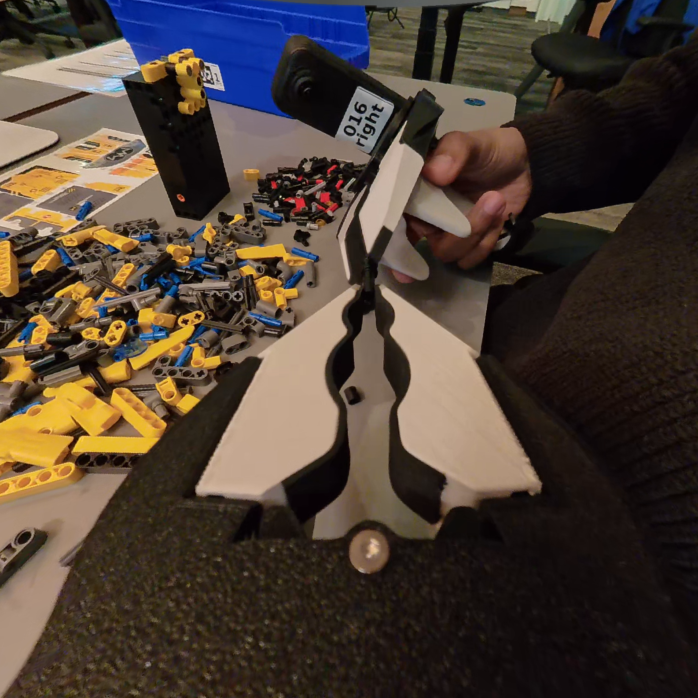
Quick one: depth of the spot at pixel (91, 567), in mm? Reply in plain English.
From the viewpoint of this photo, the spot at pixel (91, 567) is 59 millimeters away.
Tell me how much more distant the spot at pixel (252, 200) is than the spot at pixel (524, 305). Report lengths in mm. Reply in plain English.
The spot at pixel (252, 200) sits deeper in the scene than the spot at pixel (524, 305), by 87 millimeters.
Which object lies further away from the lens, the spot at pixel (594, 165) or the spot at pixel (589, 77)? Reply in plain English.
In this photo, of the spot at pixel (594, 165) and the spot at pixel (589, 77), the more distant one is the spot at pixel (589, 77).
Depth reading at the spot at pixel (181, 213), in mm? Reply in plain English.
The camera's distance to the spot at pixel (181, 213) comes out to 315 millimeters.
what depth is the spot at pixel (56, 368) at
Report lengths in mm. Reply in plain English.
Relative to the camera, the spot at pixel (56, 368) sits at a depth of 205 millimeters.
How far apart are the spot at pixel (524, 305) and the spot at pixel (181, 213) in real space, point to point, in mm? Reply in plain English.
Going straight from the spot at pixel (524, 305) to the spot at pixel (181, 213) covers 297 millimeters.
